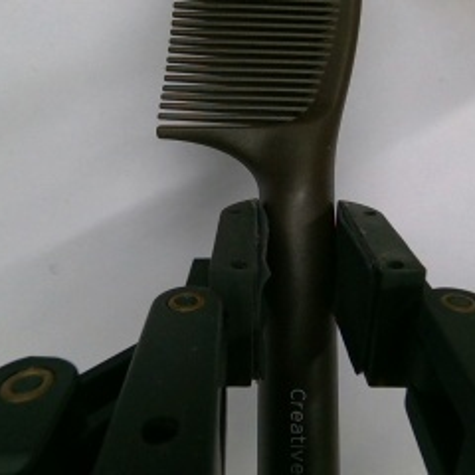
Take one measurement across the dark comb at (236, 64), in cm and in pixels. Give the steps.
Real size ≈ 3.7 cm
Edges: (167, 64), (327, 64)
Apparent size = 327 - 167 = 160 px
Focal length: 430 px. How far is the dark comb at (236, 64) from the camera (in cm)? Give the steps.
Depth = focal length * real size / apparent size = 430 * 3.7 / 160 = 9.9 cm
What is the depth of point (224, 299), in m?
0.074
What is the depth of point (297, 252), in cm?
9.6
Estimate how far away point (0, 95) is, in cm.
13.3
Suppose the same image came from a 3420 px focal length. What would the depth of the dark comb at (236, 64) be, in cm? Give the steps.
Depth = focal length * real size / apparent size = 3420 * 3.7 / 160 = 79.1 cm
